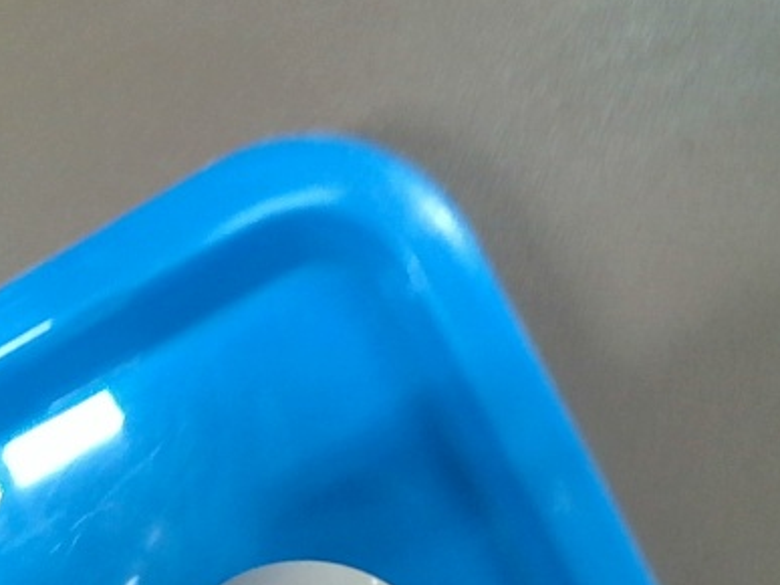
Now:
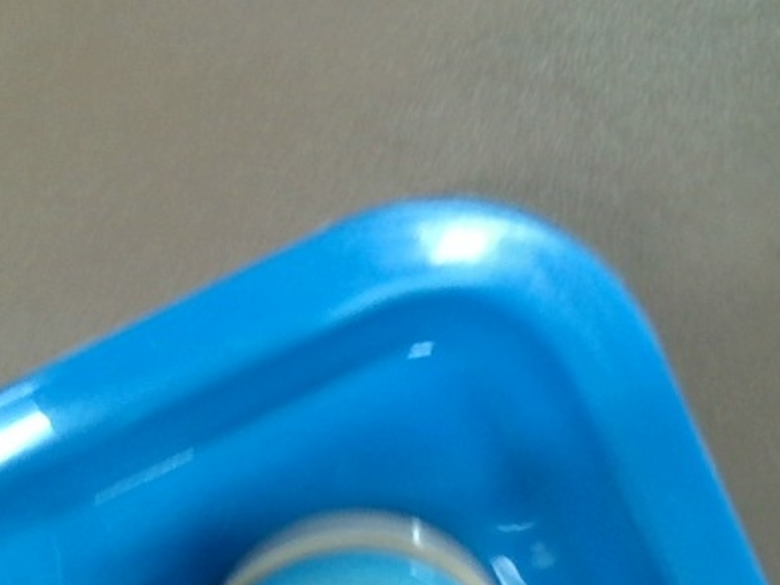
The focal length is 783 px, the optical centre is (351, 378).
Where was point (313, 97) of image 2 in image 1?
[298, 27]
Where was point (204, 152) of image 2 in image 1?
[209, 75]
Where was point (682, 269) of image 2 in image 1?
[609, 163]
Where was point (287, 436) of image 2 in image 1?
[279, 307]
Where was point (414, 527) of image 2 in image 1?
moved
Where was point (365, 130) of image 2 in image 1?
[341, 53]
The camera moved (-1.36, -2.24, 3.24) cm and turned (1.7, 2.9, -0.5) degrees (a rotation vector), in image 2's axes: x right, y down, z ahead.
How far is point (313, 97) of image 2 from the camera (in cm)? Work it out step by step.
In image 1: (298, 27)
Lens distortion: small
Without the rotation = (298, 27) rotated by (-1.7, -2.9, 0.5) degrees = (262, 52)
Shift in x = 262 - 313 = -51 px
Pixels from centre = 262 - 351 = -89 px
Depth = (focal length · move right - pixels from centre · move ahead) / shift = (783 · (-1.36) - (-89) · 3.24) / (-51) = (-1064.88 - (-288.36)) / (-51) = -776.52 / (-51) = 15.2 cm
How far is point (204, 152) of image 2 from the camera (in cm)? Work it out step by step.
In image 1: (209, 75)
Lens distortion: small
Without the rotation = (209, 75) rotated by (-1.7, -2.9, 0.5) degrees = (172, 97)
Shift in y = 97 - 152 = -55 px
Pixels from centre = 97 - 378 = -281 px
Depth = (focal length · move down - pixels from centre · move ahead) / shift = (783 · (-2.24) - (-281) · 3.24) / (-55) = (-1753.92 - (-910.44)) / (-55) = -843.48 / (-55) = 15.3 cm
